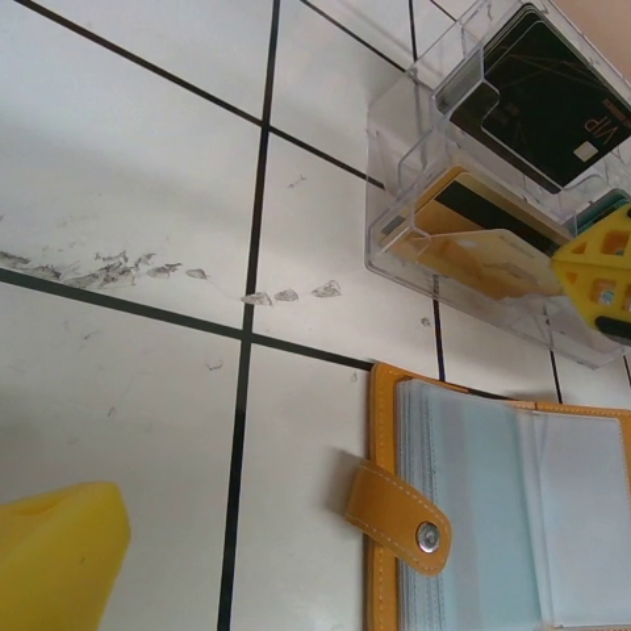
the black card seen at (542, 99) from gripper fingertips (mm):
204
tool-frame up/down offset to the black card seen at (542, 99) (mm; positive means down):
-57
